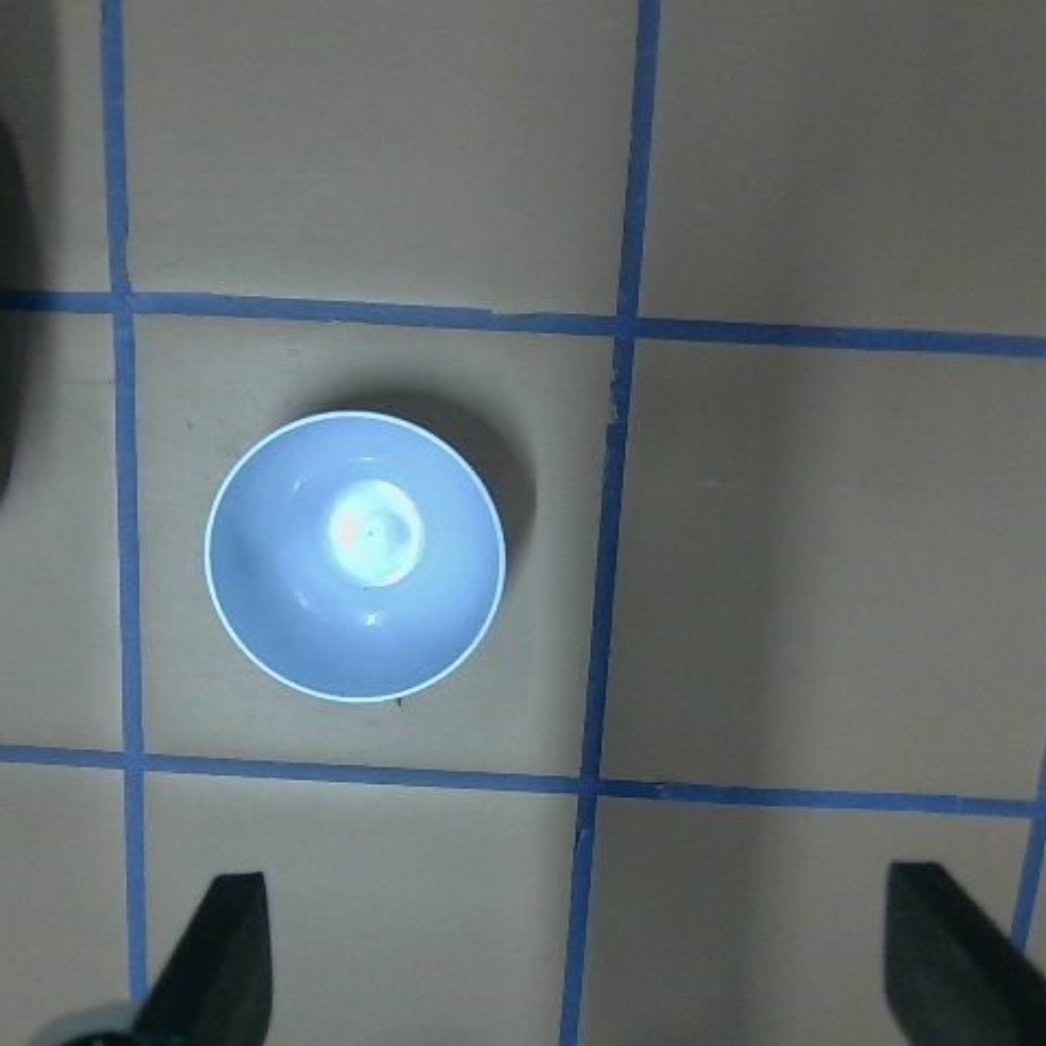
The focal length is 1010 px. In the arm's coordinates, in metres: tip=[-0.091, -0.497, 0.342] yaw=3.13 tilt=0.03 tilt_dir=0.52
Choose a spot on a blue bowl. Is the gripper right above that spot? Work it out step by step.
Blue bowl: at (351, 532)
Spot straight below the gripper: (538, 554)
Gap right in the picture: about -0.091 m
Gap up in the picture: about 0.014 m
Picture right, in the arm's axes = (cos(yaw), sin(yaw)) = (cos(3.13), sin(3.13)) = (-1.000, 0.012)
Picture up, in the arm's axes = (-sin(yaw), cos(yaw)) = (-0.012, -1.000)
Move = gap right * picture right + gap up * picture up = -0.091 * (-1.000, 0.012) + 0.014 * (-0.012, -1.000) = (0.091, -0.015) m
Target = tip + move = (-0.091, -0.497) + (0.091, -0.015) = (0.000, -0.512) m
Length of the move = sqrt(0.091^2 + (-0.015)^2) = 0.092 m
Lined up (within 0.02 m)? 0.092 >= 0.02, so no
